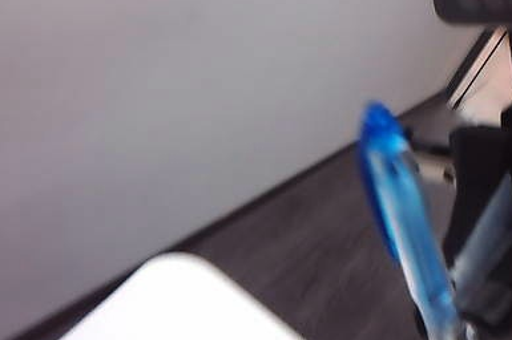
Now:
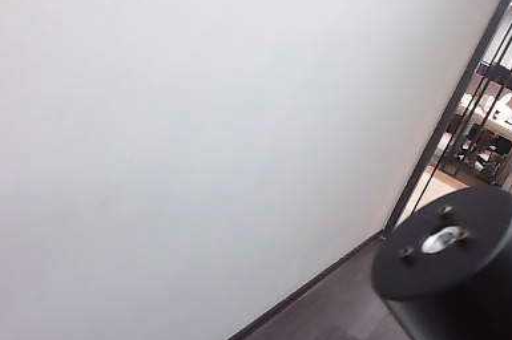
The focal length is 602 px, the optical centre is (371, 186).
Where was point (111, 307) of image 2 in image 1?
[185, 131]
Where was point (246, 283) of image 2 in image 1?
[308, 126]
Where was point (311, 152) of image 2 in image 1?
out of view
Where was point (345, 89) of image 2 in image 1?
out of view
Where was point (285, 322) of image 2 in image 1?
[340, 170]
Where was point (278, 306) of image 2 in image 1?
[335, 154]
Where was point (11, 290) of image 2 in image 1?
[97, 100]
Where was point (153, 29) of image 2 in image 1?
out of view
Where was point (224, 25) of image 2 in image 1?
out of view
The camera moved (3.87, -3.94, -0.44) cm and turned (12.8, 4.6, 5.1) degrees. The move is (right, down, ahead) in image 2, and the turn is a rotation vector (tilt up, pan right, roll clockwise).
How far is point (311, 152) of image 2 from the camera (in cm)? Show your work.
In image 1: out of view, so can't triangulate
Depth ≈ 167.7 cm
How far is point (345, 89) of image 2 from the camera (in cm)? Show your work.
In image 1: out of view, so can't triangulate
Depth ≈ 165.6 cm
